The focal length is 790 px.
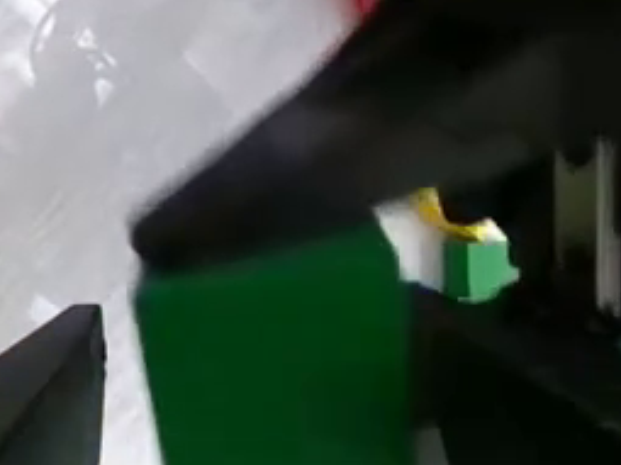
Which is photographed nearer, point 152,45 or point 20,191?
point 20,191

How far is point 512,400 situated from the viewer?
0.288ft

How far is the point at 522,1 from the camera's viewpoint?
0.122 m

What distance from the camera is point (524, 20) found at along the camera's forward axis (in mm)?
122

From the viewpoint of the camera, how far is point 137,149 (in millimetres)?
302

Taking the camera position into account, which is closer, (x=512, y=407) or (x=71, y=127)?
(x=512, y=407)

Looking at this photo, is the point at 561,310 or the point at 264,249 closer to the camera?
the point at 264,249

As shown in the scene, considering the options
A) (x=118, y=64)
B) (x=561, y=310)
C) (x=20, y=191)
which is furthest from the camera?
(x=118, y=64)

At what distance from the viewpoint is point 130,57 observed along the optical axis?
301 millimetres

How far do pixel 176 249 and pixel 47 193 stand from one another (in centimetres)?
18.9

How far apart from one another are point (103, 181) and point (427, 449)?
206 mm

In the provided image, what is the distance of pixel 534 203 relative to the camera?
0.161m

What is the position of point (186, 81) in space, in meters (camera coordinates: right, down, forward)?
(-0.051, -0.062, 0.321)

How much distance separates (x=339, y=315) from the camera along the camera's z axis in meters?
0.101

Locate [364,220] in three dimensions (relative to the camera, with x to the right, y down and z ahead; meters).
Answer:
(0.007, -0.002, 0.106)

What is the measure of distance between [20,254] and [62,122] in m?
0.050

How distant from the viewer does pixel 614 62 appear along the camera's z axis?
0.367ft

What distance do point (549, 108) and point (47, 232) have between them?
20.2 centimetres

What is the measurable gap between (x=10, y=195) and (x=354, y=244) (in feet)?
0.632

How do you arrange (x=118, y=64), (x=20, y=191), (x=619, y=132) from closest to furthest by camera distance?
(x=619, y=132), (x=20, y=191), (x=118, y=64)

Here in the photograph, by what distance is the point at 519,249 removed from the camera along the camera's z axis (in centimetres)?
16.9

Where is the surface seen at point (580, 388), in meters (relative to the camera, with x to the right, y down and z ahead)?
(0.026, 0.015, 0.084)
